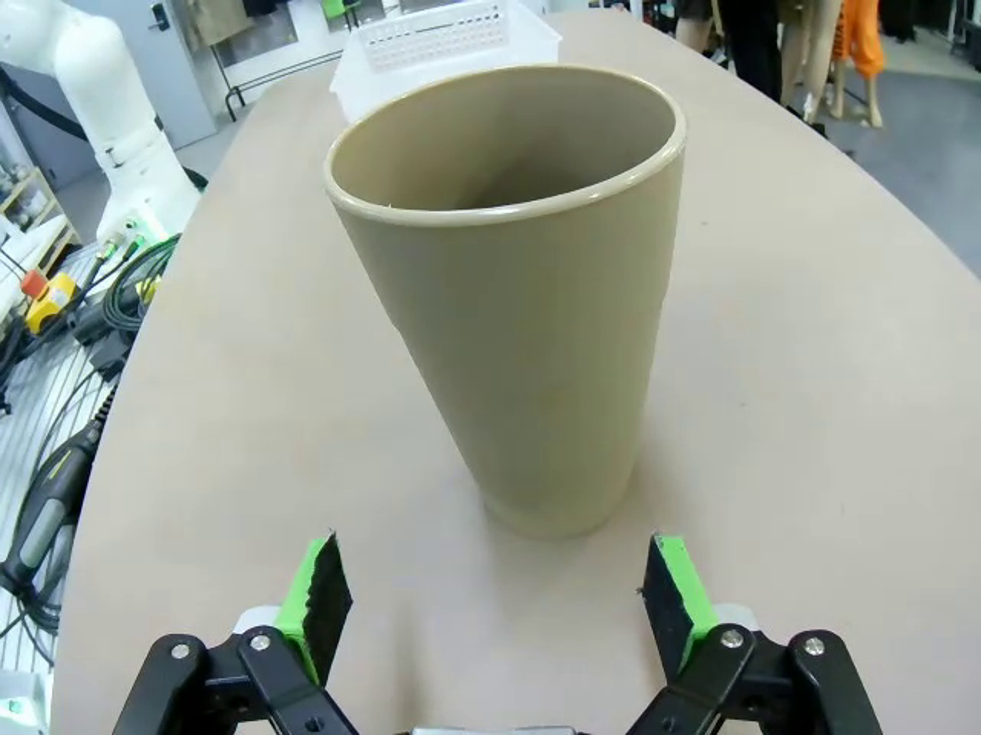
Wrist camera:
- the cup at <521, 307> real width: 73 mm.
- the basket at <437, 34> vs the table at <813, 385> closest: The table.
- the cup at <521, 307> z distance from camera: 114 mm.
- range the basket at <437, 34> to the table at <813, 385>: 638 mm.
